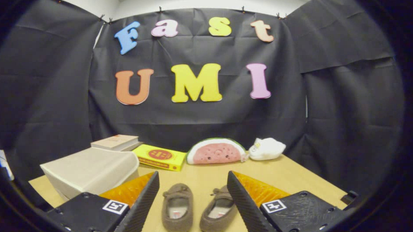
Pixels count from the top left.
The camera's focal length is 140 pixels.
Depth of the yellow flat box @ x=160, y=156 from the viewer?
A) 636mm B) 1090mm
A
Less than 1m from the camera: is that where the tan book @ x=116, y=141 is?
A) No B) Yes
B
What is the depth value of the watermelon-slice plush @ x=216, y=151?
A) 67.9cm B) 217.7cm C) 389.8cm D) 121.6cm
A
